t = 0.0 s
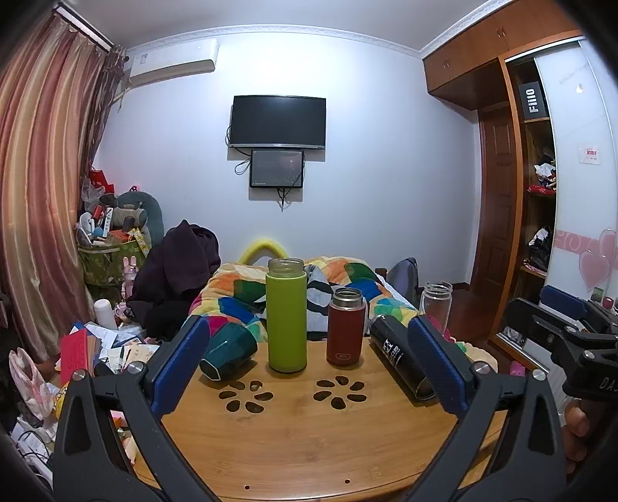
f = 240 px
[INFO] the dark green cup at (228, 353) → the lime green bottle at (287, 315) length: 4.3 in
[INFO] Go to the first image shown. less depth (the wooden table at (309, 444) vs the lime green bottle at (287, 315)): The wooden table
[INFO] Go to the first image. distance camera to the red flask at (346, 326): 14.1 in
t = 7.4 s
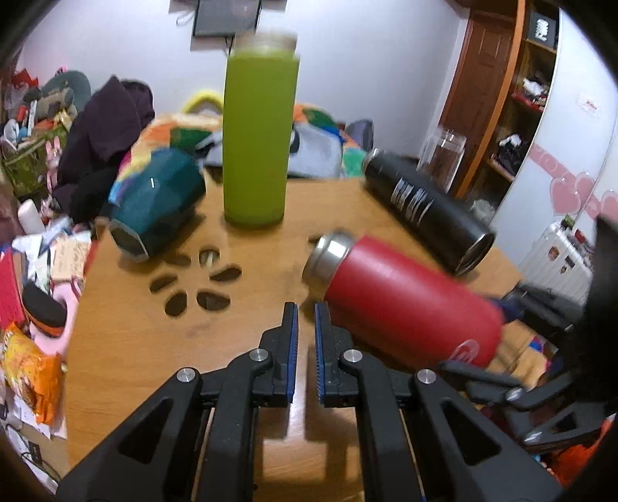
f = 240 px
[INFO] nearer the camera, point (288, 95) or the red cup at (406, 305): The red cup at (406, 305)
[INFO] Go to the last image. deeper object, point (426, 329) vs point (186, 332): Point (186, 332)
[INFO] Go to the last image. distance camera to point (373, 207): 11.7 in
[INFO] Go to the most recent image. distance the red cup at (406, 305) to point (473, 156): 93.7 in
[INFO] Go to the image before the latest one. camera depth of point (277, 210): 72.8 in
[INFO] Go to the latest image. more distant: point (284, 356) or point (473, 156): Point (473, 156)
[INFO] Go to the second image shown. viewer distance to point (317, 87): 58.4 in
